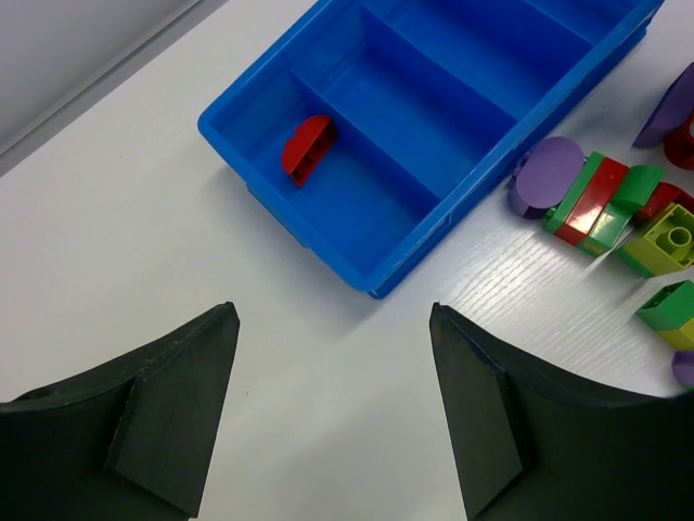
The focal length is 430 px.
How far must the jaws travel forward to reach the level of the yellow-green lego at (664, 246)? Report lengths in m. 0.106 metres
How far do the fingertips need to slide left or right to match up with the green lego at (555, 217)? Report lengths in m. Right: 0.163 metres
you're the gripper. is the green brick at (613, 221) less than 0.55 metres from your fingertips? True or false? True
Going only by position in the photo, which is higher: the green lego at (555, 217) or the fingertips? The green lego at (555, 217)
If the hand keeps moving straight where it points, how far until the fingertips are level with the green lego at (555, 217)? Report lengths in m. 0.149 metres
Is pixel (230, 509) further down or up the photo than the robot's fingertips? Down
